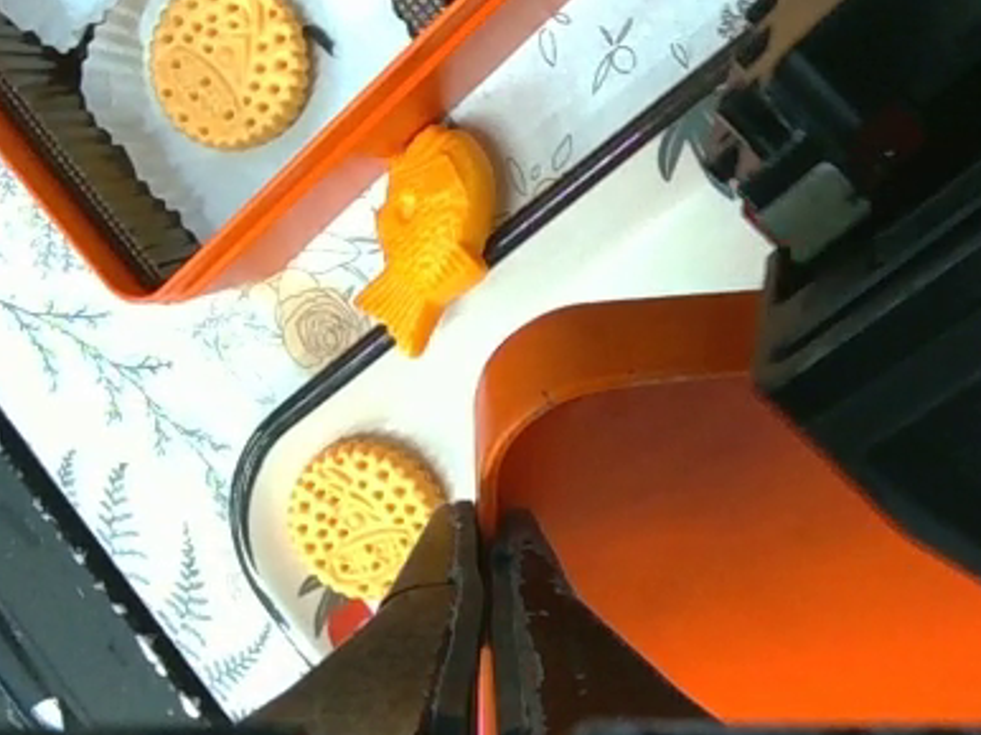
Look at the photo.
[request] How much does the fish-shaped biscuit measure along its longest side?
[1] 3.1 centimeters
[2] 6.2 centimeters
[3] 4.4 centimeters
[reply] 2
[request] What's the camera's distance to the fish-shaped biscuit?
[1] 13.4 centimeters
[2] 29.0 centimeters
[3] 6.2 centimeters
[reply] 2
